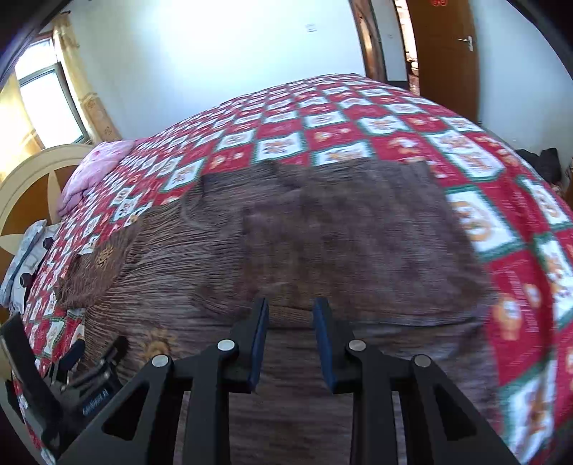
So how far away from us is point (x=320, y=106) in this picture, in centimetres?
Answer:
47.6 centimetres
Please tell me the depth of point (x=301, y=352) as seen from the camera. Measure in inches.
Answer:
5.1 inches
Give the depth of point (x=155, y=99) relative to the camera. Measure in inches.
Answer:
59.4 inches
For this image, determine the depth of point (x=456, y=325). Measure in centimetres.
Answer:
10.6 centimetres
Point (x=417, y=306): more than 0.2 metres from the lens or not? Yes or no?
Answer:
no
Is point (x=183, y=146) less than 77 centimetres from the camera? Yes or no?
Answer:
yes
